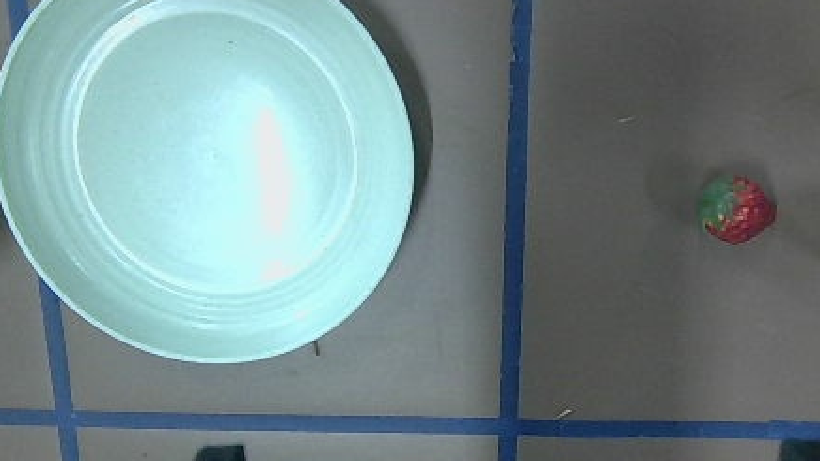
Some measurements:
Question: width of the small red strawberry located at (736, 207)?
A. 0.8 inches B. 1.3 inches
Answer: B

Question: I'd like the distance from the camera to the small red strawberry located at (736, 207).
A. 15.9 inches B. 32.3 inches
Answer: A

